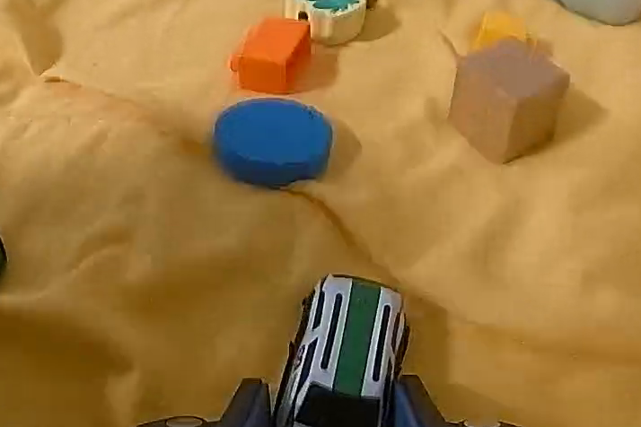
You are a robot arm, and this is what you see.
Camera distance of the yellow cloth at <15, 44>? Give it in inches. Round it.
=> 10 inches
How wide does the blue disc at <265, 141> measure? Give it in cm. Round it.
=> 4 centimetres
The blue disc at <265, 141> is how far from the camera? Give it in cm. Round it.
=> 22 centimetres
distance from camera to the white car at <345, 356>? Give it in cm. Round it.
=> 15 centimetres
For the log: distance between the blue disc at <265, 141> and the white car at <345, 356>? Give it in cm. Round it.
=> 9 centimetres
